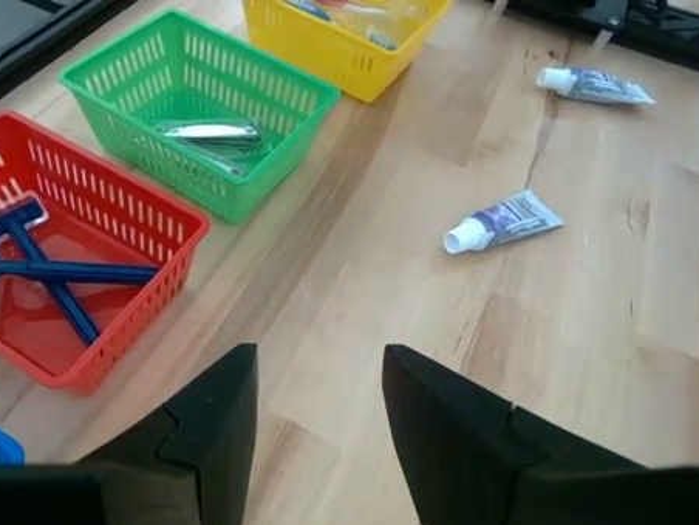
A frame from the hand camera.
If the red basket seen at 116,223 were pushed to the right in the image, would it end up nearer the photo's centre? Yes
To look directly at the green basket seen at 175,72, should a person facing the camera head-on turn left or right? Right
